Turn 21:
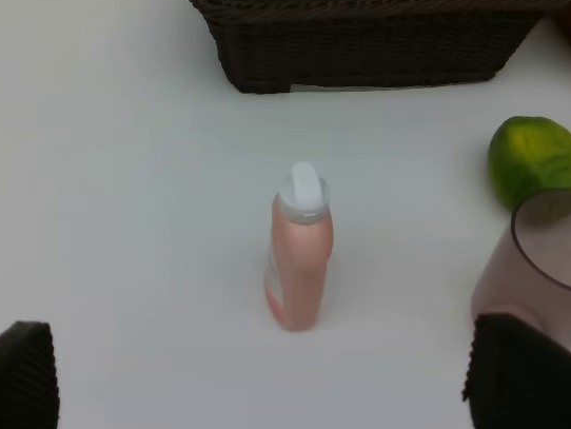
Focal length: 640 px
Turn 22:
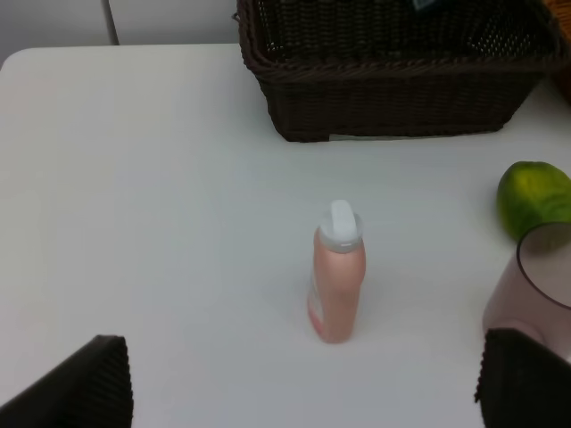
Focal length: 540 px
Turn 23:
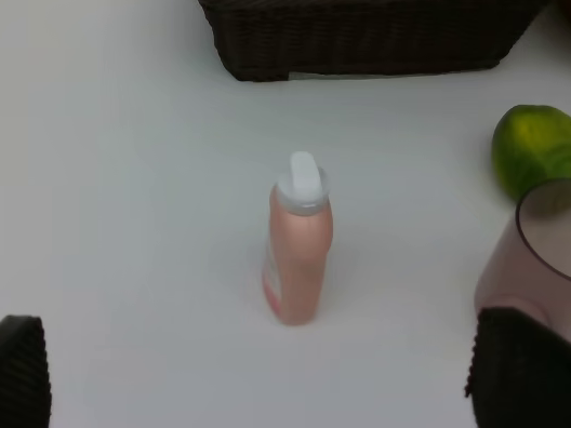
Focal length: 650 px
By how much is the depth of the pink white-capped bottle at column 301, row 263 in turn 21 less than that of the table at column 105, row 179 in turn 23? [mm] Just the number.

125

